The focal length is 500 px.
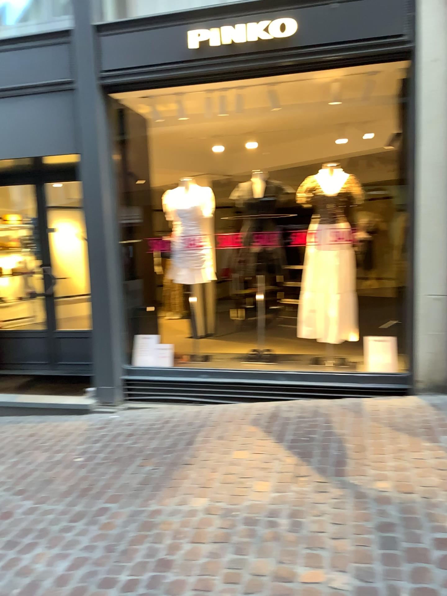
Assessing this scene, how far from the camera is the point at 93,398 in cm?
452

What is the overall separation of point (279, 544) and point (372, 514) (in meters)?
0.47

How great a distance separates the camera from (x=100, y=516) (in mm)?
2625

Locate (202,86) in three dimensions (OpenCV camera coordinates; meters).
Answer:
(-0.17, -1.71, 4.12)

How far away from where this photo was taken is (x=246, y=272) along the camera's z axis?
448cm

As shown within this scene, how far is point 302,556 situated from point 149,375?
2609 millimetres

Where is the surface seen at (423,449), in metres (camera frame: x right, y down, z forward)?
(1.19, 0.93, 2.92)

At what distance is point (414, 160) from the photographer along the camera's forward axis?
11.4 ft

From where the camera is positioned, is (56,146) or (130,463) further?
(56,146)

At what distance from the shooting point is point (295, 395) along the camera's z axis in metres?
4.18

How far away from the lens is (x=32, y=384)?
15.6 ft

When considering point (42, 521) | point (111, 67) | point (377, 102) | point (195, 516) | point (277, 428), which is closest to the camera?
point (195, 516)

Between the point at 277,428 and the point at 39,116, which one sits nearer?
the point at 277,428

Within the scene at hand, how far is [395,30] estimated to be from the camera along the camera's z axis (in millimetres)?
3662

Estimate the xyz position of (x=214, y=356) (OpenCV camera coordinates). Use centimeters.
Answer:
(-8, 59, 454)

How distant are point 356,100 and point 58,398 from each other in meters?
3.85

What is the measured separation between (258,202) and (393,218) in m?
1.15

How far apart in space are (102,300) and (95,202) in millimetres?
874

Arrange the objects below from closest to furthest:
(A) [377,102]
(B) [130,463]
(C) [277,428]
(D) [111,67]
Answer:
(B) [130,463] → (C) [277,428] → (D) [111,67] → (A) [377,102]

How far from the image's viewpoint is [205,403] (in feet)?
14.3

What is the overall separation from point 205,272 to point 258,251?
0.55m

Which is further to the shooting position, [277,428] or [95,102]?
[95,102]

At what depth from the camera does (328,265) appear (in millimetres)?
4293
